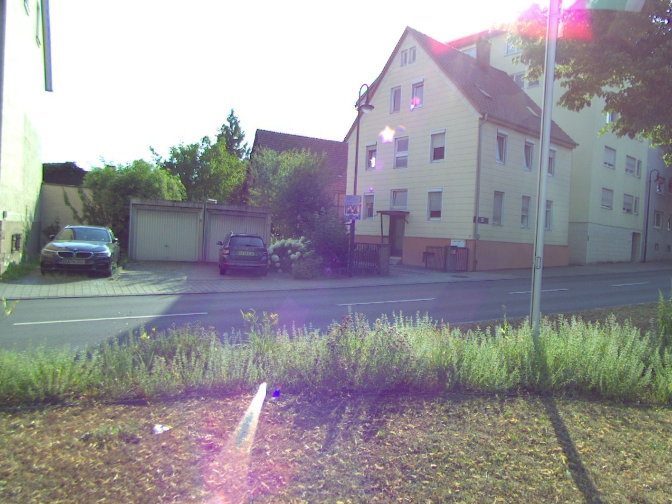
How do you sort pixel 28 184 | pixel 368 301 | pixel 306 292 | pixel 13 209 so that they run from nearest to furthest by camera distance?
pixel 368 301 < pixel 306 292 < pixel 13 209 < pixel 28 184

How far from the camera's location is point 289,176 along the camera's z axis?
21.2m

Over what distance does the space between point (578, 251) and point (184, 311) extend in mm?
27772

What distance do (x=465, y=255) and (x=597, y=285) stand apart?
6.79 metres

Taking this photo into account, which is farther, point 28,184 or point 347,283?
point 28,184

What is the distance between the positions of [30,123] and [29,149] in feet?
3.19

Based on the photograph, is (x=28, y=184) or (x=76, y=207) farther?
(x=76, y=207)

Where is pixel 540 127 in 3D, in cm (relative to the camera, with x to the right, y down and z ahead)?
(224, -131, 508)

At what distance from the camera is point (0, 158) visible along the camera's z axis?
12501mm

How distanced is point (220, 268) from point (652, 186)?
37.7m

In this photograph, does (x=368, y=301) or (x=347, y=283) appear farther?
(x=347, y=283)

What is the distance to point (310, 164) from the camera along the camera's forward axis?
65.3 feet

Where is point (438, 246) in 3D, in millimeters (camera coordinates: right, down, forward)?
(5048, -286, 23014)

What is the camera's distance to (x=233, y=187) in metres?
40.6

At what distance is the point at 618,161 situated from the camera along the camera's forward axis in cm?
3239

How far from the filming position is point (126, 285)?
490 inches

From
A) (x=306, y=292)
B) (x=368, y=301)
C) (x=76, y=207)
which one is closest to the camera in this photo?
(x=368, y=301)

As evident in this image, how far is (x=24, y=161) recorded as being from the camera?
54.2 ft

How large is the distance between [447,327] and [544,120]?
331cm

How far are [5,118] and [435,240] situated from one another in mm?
17603

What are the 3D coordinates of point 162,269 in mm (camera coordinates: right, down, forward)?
(-5885, 565, 15931)

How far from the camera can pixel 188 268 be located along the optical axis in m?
16.6

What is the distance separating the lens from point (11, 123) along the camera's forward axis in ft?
45.1
